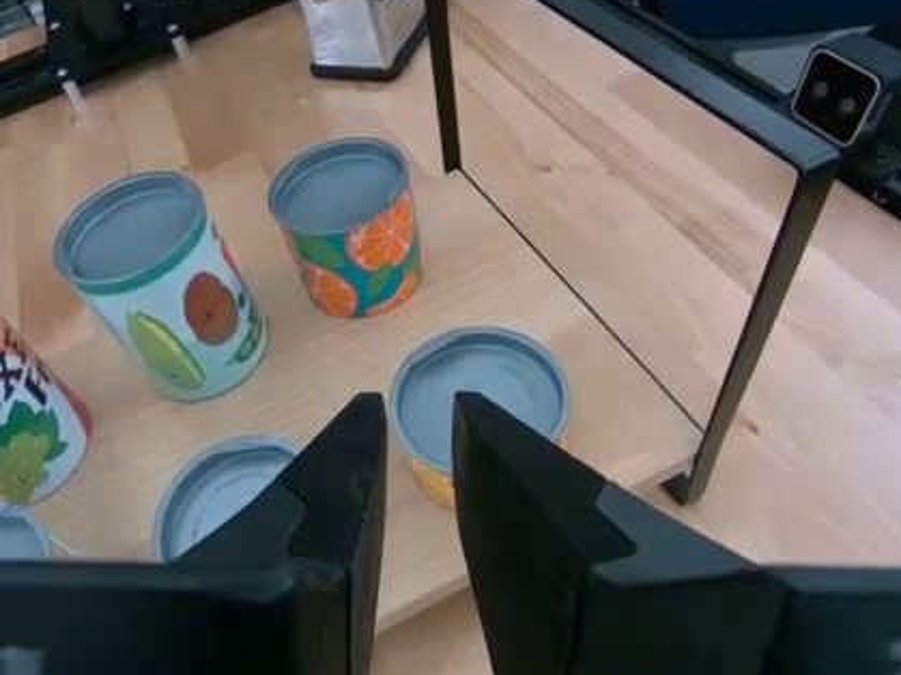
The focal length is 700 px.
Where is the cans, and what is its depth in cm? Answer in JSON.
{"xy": [162, 289], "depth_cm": 26.8}
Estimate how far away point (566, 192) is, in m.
0.424
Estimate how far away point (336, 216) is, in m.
0.308
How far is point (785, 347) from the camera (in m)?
0.327
